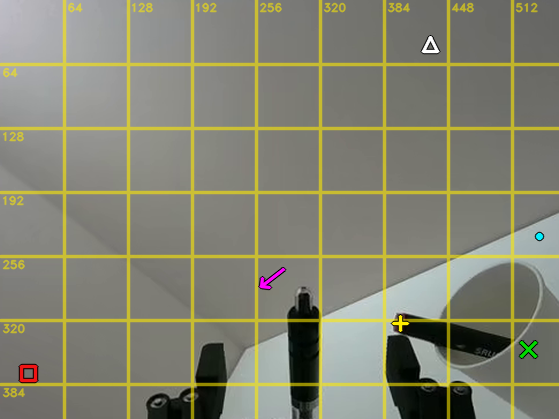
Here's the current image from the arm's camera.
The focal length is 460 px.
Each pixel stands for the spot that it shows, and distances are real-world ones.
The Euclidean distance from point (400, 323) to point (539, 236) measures 27.3 cm.
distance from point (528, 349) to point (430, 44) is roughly 29.5 cm
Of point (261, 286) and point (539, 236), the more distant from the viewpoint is point (261, 286).
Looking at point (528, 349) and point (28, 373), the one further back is point (28, 373).
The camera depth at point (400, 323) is 31.7 cm.
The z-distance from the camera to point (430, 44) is 43.4 cm.
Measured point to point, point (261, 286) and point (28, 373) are 44.8 cm apart.
